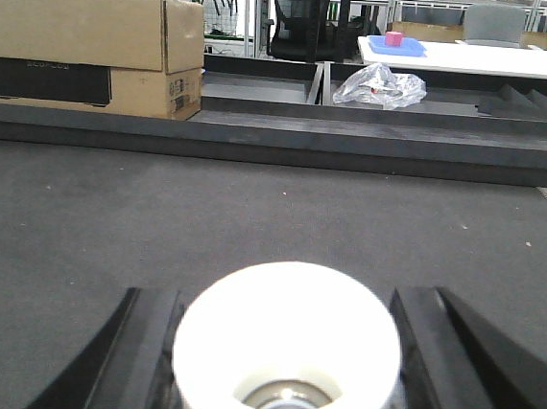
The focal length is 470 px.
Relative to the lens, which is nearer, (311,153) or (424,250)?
(424,250)

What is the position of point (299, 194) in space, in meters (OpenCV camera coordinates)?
(0.047, -0.017, 0.837)

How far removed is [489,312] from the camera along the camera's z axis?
1.949 ft

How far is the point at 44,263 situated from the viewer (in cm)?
65.0

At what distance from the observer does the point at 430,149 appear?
2.897 feet

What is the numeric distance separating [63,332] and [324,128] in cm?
72.3

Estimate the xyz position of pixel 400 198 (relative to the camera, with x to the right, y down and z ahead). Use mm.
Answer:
(225, -10, 837)

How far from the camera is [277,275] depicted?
0.119 m

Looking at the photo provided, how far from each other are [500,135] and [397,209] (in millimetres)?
516

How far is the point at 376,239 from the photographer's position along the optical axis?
72.6 cm

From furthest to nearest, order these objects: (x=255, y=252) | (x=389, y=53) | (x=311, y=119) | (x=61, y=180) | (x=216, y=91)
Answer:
1. (x=389, y=53)
2. (x=216, y=91)
3. (x=311, y=119)
4. (x=61, y=180)
5. (x=255, y=252)

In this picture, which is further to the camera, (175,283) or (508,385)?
(175,283)

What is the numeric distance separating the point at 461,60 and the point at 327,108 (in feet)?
3.552

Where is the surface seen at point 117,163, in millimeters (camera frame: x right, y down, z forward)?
(-296, -79, 914)

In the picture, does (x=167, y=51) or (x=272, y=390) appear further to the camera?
(x=167, y=51)

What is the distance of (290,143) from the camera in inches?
35.61

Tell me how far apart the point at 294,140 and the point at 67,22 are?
46.5cm

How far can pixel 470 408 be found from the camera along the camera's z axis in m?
0.076

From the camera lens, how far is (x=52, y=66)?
36.13 inches

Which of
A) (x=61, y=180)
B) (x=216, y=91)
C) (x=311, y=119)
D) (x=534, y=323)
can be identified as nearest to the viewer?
(x=534, y=323)

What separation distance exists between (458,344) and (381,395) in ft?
0.061

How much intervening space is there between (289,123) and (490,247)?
546 millimetres

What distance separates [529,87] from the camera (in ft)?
5.553
